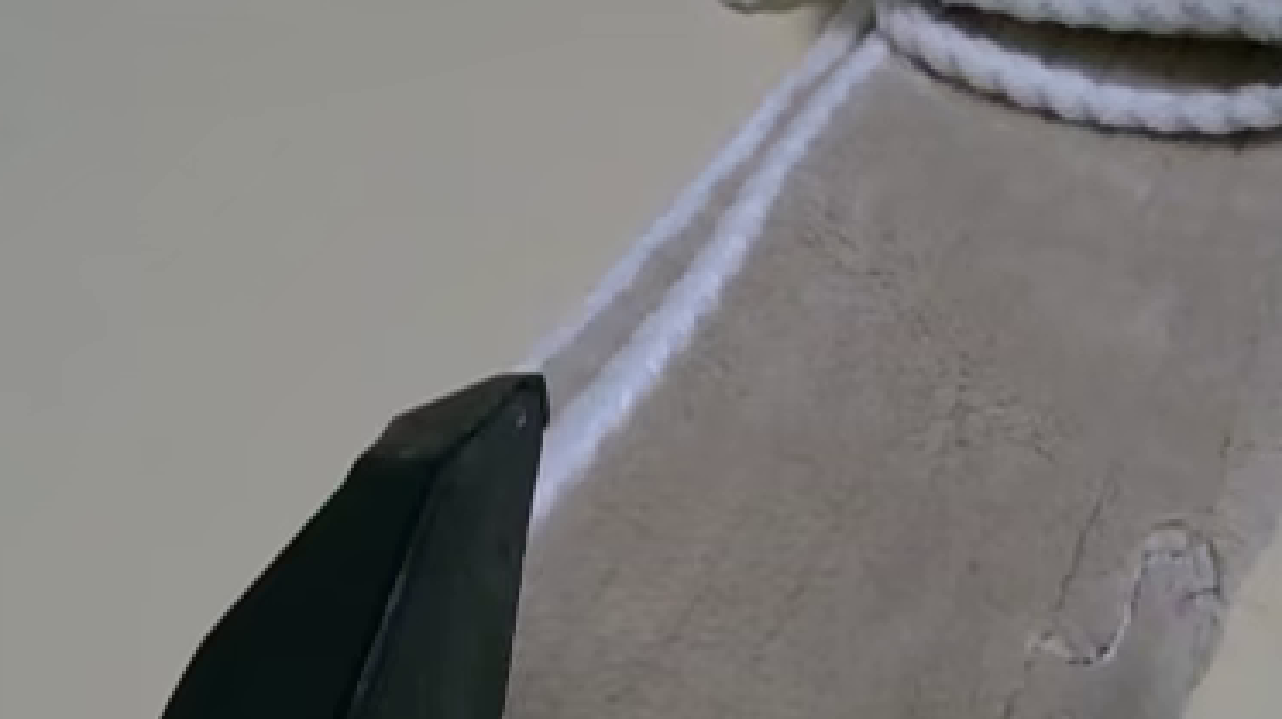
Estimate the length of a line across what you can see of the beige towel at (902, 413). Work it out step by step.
True span: about 13.5 cm
Opposite edges: (577, 326), (1274, 514)
Apparent span = sqrt((1274 - 577)^2 + (514 - 326)^2) = 722 px
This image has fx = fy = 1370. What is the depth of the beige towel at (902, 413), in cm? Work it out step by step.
Distance from the camera = focal length * true span / apparent span = 1370 * 13.5 / 722 = 25.6 cm
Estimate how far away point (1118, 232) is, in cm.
28.8
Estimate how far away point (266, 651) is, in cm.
7.9
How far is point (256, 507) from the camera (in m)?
0.240
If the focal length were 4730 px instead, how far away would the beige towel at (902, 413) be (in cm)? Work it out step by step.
Distance from the camera = focal length * true span / apparent span = 4730 * 13.5 / 722 = 88.4 cm
